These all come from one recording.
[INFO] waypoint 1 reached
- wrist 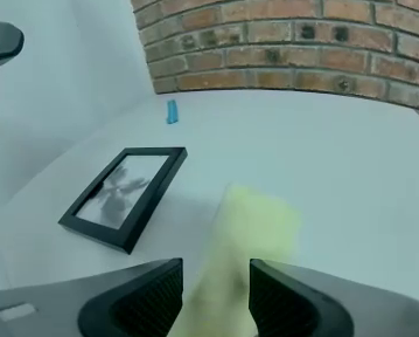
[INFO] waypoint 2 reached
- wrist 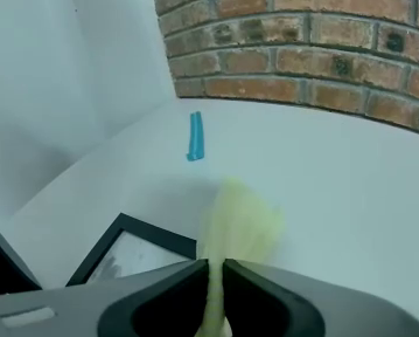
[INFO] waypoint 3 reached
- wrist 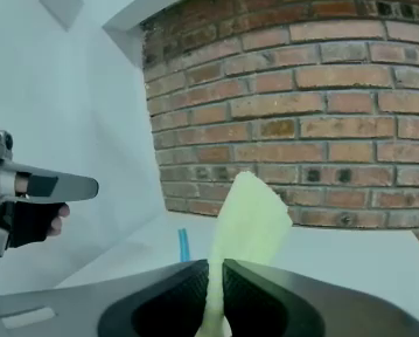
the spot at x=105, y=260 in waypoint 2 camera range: 5 inches
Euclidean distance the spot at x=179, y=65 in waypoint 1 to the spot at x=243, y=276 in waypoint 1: 23 inches
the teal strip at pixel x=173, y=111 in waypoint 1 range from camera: 16 inches
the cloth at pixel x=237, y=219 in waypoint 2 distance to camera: 5 inches
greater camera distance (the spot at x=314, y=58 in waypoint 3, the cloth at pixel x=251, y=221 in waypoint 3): the spot at x=314, y=58 in waypoint 3
